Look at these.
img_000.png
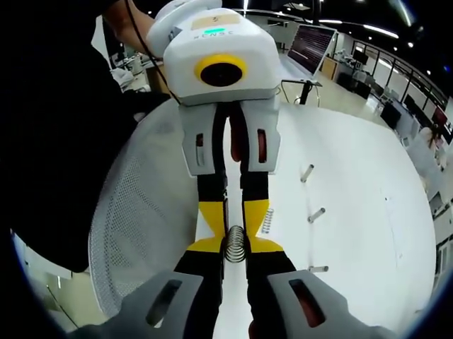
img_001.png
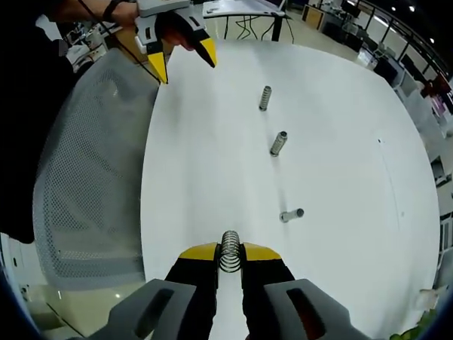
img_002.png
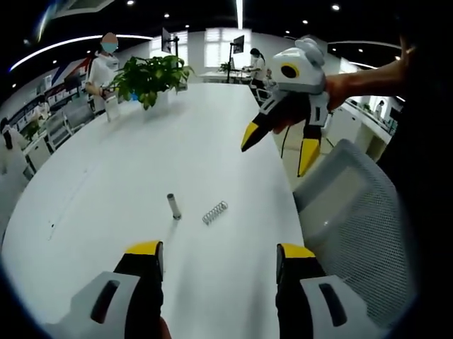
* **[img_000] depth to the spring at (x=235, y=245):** 11 centimetres.
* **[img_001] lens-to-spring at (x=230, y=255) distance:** 11 centimetres.
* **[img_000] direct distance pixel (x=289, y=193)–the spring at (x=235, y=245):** 25 centimetres.
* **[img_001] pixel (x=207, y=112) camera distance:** 30 centimetres.
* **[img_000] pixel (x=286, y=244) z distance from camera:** 26 centimetres.
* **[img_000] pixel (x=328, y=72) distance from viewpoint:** 325 centimetres.
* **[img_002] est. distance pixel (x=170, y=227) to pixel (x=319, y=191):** 29 centimetres.
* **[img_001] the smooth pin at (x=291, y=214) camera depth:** 19 centimetres.
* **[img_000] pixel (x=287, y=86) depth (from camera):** 250 centimetres.
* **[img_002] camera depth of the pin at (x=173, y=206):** 23 centimetres.
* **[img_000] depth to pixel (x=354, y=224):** 26 centimetres.
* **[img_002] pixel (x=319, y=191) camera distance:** 26 centimetres.
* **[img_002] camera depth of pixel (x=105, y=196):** 27 centimetres.
